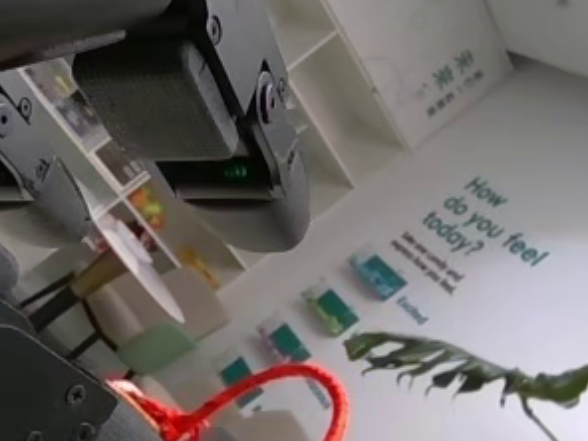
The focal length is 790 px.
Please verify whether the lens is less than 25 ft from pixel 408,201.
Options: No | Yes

Yes

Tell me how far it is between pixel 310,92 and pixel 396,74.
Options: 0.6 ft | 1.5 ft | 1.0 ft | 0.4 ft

1.5 ft

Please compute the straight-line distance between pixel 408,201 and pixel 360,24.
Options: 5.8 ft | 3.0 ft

3.0 ft

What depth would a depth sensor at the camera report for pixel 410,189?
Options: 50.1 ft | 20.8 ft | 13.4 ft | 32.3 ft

13.4 ft

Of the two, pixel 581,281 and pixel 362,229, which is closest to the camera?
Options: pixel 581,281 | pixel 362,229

pixel 581,281

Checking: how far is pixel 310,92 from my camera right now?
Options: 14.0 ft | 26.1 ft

14.0 ft

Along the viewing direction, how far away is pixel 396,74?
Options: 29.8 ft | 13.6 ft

13.6 ft

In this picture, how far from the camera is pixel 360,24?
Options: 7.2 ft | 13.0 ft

13.0 ft

